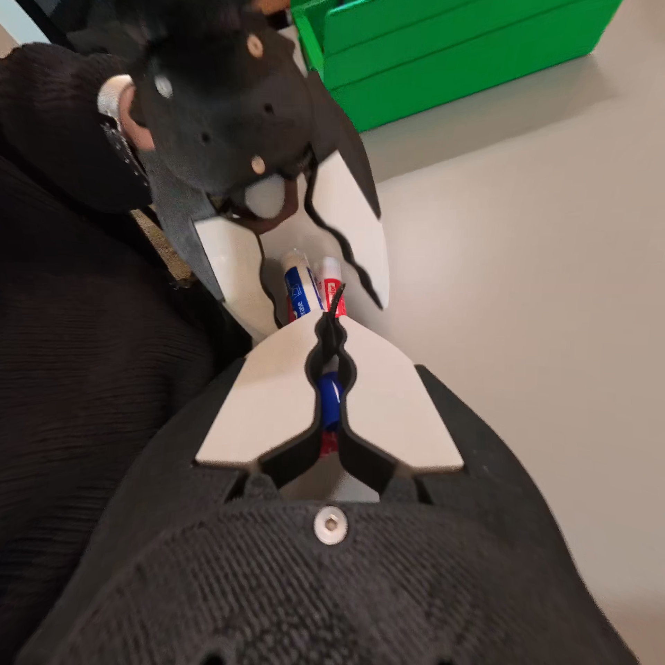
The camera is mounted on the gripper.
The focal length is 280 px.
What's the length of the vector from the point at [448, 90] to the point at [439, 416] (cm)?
35.7
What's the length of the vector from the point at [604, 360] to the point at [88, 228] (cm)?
42.7
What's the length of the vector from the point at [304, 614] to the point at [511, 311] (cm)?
21.8
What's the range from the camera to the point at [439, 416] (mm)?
77
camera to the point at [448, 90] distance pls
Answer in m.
0.289
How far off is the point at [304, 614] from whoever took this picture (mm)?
41
